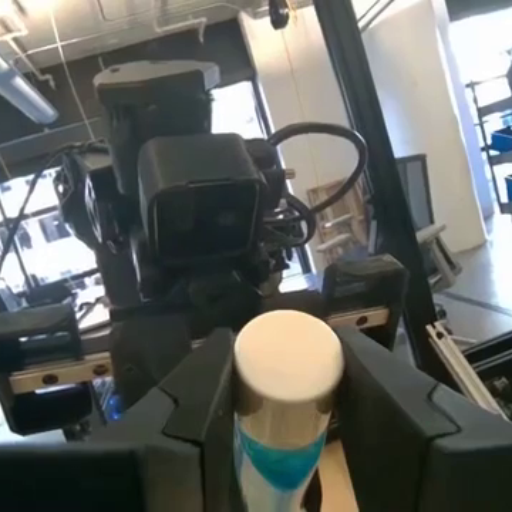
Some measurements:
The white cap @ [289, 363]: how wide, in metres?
0.021 metres
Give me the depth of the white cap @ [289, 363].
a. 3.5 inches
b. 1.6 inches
a. 3.5 inches
